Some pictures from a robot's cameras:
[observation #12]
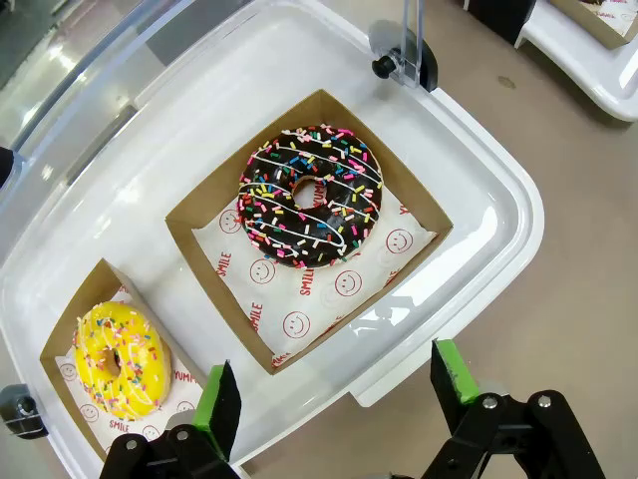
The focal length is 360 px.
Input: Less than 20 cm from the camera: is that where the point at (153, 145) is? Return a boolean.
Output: false
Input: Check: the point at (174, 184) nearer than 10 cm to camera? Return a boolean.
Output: false
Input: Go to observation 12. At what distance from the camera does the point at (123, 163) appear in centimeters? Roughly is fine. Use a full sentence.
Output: The point at (123, 163) is at a depth of 29 cm.
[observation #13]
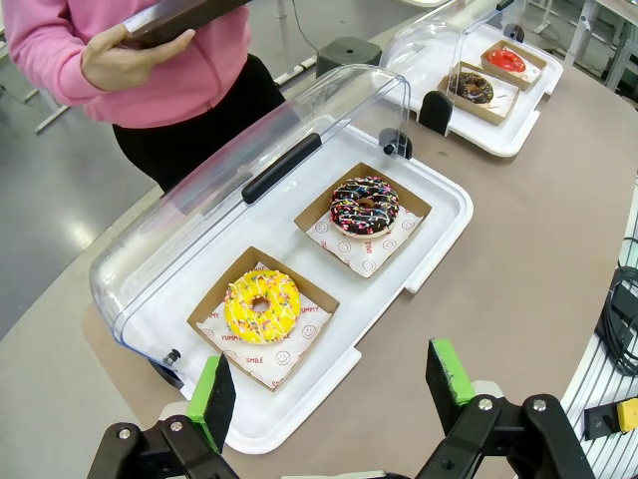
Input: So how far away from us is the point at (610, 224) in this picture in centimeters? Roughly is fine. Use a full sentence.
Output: The camera sees the point at (610, 224) at a depth of 48 cm.
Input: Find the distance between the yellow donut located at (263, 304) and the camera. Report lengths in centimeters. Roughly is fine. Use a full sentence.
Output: The scene depth at the yellow donut located at (263, 304) is 43 cm.
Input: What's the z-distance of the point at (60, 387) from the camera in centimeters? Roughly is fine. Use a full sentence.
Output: The point at (60, 387) lies at roughly 126 cm from the camera.
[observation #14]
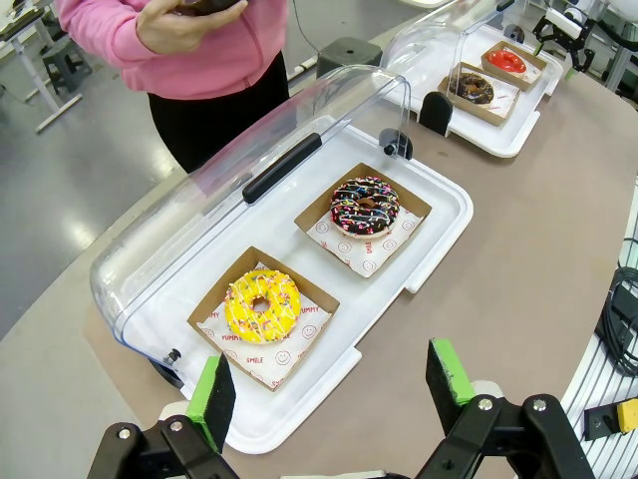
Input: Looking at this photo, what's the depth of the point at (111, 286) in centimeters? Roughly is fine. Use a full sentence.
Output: From the viewpoint of this photo, the point at (111, 286) is 29 cm away.
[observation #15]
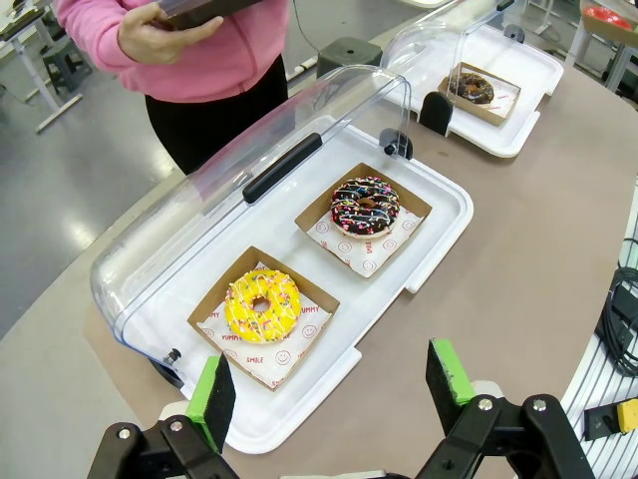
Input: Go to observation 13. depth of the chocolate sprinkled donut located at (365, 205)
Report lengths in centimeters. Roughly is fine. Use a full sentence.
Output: As far as I can tell, the chocolate sprinkled donut located at (365, 205) is 47 cm from the camera.
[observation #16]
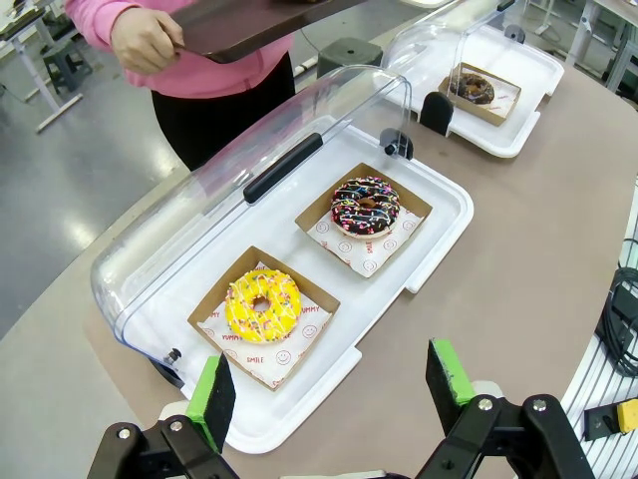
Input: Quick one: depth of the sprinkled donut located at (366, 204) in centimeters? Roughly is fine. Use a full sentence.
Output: The sprinkled donut located at (366, 204) appears at a camera distance of 47 cm.
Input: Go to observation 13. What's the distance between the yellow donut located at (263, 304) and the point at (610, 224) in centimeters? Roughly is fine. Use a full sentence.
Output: The distance separating the yellow donut located at (263, 304) and the point at (610, 224) is roughly 59 cm.
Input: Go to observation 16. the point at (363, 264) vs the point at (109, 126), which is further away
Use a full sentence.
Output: Of the point at (363, 264) and the point at (109, 126), the more remote from the camera is the point at (109, 126).
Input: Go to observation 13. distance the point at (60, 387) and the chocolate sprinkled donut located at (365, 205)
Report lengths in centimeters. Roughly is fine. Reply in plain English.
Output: Straight-line distance, the point at (60, 387) to the chocolate sprinkled donut located at (365, 205): 164 cm.
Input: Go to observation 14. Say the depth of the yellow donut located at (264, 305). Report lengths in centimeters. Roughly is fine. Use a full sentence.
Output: The camera is separated from the yellow donut located at (264, 305) by 43 cm.
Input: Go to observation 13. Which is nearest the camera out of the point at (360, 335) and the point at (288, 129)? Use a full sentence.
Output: Looking at the point at (360, 335) and the point at (288, 129), what sits nearer the lens is the point at (288, 129).
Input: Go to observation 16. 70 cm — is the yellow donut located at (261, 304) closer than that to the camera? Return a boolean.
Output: true
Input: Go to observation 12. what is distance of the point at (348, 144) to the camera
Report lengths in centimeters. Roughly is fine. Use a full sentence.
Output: From the lens, the point at (348, 144) is about 22 cm away.
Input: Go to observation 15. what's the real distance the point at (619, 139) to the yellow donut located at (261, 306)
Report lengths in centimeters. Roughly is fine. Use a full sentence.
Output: The point at (619, 139) and the yellow donut located at (261, 306) are 82 cm apart.
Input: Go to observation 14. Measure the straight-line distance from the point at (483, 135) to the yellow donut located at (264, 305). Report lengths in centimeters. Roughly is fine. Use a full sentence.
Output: The real-world distance between the point at (483, 135) and the yellow donut located at (264, 305) is approximately 46 cm.
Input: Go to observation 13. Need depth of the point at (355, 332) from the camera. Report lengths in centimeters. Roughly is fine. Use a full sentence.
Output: Along the camera's viewing axis, the point at (355, 332) is 42 cm out.
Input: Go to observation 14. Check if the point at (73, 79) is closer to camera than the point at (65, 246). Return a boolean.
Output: false
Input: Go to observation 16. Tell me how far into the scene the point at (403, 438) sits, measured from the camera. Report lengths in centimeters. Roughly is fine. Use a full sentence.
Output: Looking through the camera, the point at (403, 438) is about 37 cm away.
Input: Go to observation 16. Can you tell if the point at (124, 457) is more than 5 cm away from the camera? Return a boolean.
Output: true
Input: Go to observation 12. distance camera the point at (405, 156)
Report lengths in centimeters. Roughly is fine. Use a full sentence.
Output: The point at (405, 156) is at a depth of 24 cm.
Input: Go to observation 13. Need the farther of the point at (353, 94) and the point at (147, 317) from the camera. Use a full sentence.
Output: When the point at (353, 94) and the point at (147, 317) are compared by camera distance, the farther is the point at (147, 317).
